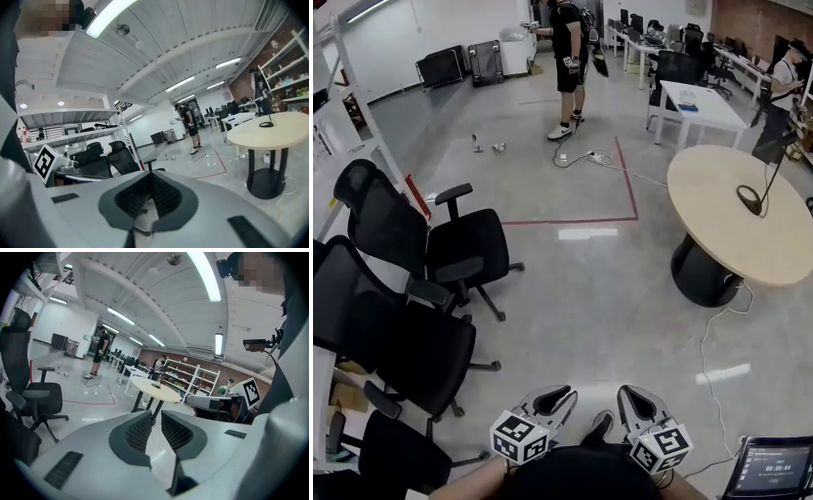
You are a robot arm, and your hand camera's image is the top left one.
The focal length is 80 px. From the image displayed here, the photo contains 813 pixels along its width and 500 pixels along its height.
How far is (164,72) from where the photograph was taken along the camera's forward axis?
2.241m

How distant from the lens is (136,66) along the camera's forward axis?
1.926m

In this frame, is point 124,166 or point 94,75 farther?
point 94,75

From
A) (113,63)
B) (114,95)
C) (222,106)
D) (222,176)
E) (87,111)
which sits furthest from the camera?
(222,106)

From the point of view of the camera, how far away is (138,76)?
2.164 m

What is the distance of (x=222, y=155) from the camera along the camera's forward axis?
146.9 centimetres

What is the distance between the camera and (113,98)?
2357 mm

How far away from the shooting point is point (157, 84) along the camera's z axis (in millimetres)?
3198

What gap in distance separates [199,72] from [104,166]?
455.4 cm

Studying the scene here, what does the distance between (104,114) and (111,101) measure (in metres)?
0.756

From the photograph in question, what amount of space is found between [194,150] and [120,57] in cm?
323.3

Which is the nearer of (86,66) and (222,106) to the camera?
(86,66)

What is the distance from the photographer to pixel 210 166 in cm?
133.3

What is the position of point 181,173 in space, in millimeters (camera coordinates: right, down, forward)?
(587, 1060, 1541)

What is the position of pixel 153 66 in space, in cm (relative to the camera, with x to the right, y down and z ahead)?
(-2.9, -152.1, 194.4)

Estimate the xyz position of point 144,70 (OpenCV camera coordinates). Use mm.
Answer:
(-267, -1491, 2059)

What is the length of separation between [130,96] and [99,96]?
51.93 inches

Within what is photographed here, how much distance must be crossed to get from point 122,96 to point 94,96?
3.249 ft

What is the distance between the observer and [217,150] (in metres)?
1.817

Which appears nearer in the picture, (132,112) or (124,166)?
(124,166)

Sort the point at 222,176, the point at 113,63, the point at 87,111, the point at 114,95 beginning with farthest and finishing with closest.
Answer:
the point at 114,95, the point at 113,63, the point at 87,111, the point at 222,176

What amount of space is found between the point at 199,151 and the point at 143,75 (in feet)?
9.033

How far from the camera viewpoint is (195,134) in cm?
251.6
